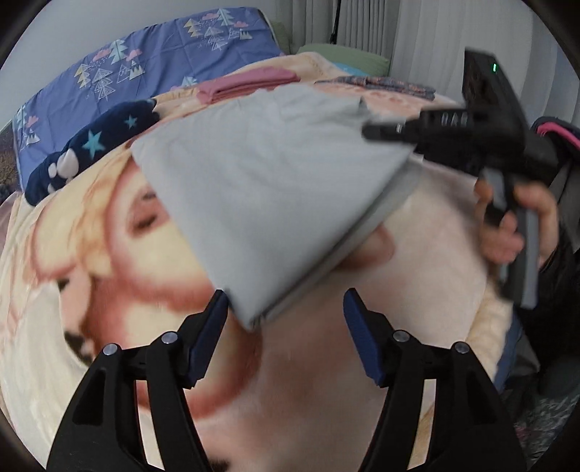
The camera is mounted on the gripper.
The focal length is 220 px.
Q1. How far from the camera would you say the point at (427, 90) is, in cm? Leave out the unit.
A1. 35.9

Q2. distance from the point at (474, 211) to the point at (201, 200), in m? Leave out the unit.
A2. 0.284

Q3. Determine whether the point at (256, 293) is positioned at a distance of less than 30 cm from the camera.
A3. Yes

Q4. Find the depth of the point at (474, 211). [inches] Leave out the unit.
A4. 7.3

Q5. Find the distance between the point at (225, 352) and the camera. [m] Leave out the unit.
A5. 0.119

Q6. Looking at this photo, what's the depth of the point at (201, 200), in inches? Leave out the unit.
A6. 6.4

